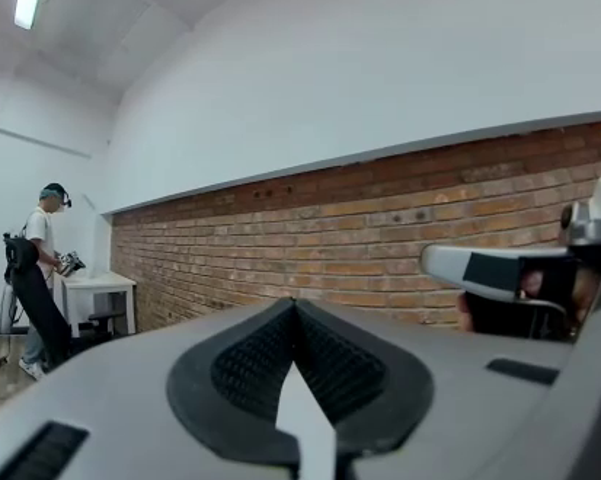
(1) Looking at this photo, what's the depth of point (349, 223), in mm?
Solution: About 861 millimetres from the camera.
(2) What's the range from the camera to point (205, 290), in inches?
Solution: Roughly 49.9 inches.
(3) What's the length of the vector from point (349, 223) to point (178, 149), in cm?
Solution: ~118.2 centimetres
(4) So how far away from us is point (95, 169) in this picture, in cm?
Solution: Its depth is about 202.3 centimetres.
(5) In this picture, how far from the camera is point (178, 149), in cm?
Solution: Approximately 123.0 centimetres.
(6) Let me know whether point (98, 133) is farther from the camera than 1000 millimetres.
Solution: yes
